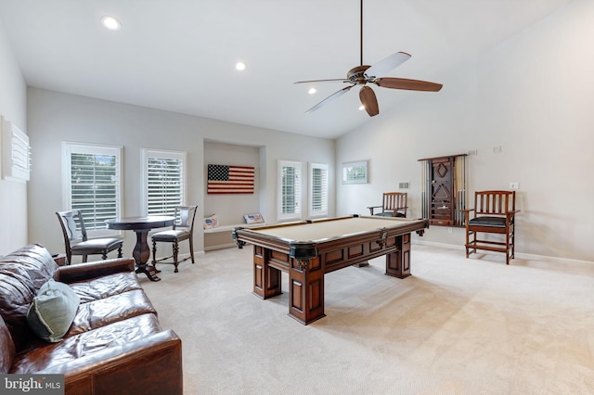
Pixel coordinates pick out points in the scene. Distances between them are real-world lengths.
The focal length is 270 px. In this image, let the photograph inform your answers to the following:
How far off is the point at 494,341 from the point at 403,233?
144 centimetres

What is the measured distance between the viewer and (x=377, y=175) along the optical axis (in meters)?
6.93

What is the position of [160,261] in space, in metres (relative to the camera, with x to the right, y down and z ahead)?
(-2.32, 1.09, 4.49)

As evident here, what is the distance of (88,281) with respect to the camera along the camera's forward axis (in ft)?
7.90

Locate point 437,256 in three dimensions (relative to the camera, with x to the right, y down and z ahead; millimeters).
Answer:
(2640, 1107, 4984)

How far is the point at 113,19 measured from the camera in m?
2.95

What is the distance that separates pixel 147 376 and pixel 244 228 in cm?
211

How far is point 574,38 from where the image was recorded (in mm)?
4223

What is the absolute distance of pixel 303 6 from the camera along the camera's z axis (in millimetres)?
3258

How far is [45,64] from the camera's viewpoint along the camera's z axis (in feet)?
11.2

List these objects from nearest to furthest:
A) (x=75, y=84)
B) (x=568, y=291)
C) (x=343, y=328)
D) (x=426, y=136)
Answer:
(x=343, y=328) → (x=568, y=291) → (x=75, y=84) → (x=426, y=136)

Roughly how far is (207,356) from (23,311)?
3.85 feet

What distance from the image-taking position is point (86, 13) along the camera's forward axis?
9.34 feet

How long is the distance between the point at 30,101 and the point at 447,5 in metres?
5.99

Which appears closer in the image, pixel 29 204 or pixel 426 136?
pixel 29 204

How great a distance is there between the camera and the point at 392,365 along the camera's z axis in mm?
1922

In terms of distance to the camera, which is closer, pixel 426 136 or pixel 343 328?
pixel 343 328

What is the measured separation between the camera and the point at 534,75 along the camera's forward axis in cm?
462

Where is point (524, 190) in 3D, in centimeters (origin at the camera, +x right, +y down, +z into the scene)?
(414, -13, 482)

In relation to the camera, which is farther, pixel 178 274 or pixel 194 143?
pixel 194 143

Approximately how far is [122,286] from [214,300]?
1057mm

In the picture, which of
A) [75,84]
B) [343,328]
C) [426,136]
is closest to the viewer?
[343,328]

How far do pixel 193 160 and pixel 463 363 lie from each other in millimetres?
5010
